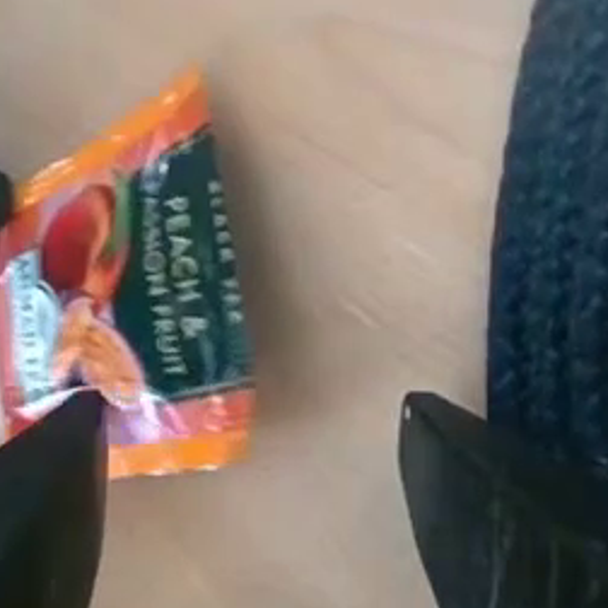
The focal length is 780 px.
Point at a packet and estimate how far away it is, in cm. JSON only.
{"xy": [119, 319], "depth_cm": 14.5}
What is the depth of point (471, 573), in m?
0.09
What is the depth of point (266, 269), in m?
0.13
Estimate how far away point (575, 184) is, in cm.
9.8
